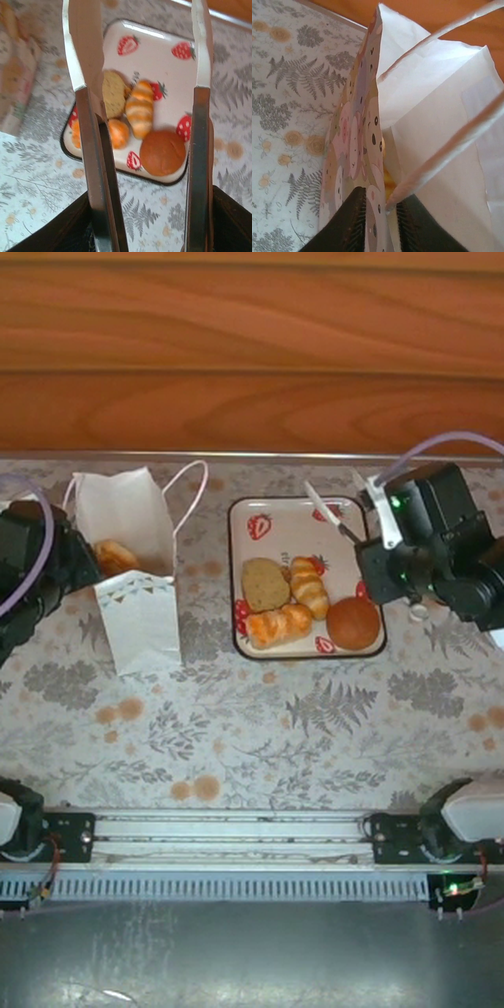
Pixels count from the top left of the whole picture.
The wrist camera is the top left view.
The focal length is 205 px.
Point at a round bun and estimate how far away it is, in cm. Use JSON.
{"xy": [163, 152], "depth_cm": 38.5}
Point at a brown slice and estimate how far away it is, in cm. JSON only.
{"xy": [115, 94], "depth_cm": 43.6}
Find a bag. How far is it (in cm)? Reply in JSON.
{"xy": [3, 68], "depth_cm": 34.5}
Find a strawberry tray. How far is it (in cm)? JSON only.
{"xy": [155, 44], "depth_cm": 50.2}
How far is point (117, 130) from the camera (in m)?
0.395
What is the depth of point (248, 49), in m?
0.530
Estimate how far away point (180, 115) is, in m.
0.461
